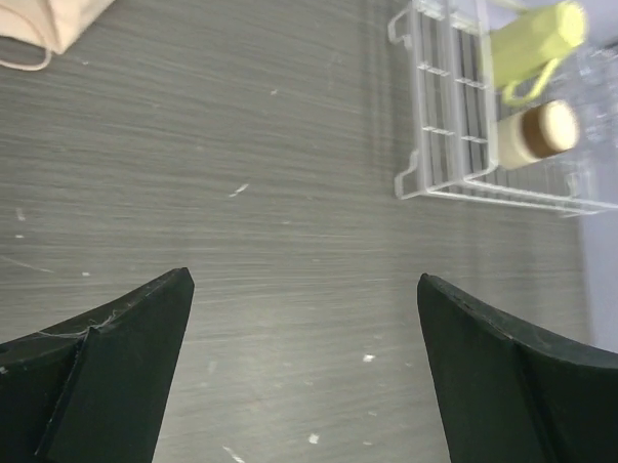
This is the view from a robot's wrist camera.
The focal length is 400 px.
sensor-to-spot at 457,27 distance ... 62.9 centimetres.
direct distance the spot at 435,306–the spot at 162,137 ... 32.7 centimetres.
the spot at 435,306 z distance from camera ... 13.0 centimetres.
nearer of the spot at 543,285 and the spot at 162,137 ... The spot at 162,137.
closest to lens, the spot at 480,271 or the spot at 79,412 ... The spot at 79,412.
the spot at 358,103 observed depth ... 50.7 centimetres.
the spot at 480,271 / the spot at 457,27 distance ... 38.5 centimetres.
